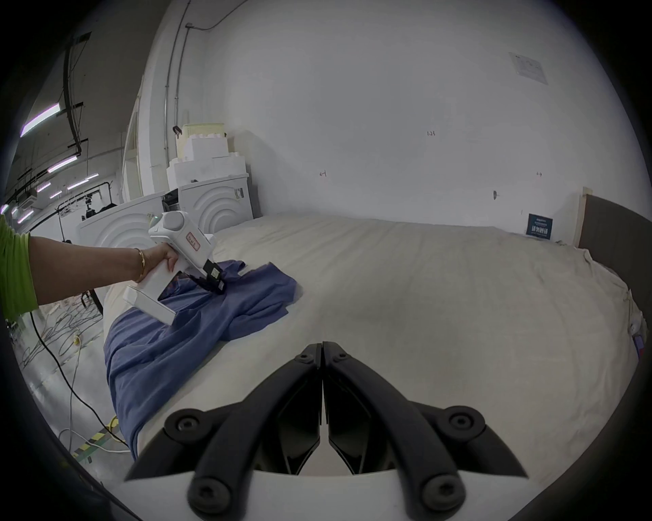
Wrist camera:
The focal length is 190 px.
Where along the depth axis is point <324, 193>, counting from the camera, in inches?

Roughly 46.1 in.

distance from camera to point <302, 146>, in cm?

Somewhere near 110.5 cm.

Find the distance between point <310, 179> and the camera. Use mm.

Approximately 1179 mm.

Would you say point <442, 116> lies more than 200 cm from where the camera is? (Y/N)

N

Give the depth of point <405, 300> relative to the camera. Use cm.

34.0 cm or so.

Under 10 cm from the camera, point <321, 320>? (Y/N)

N

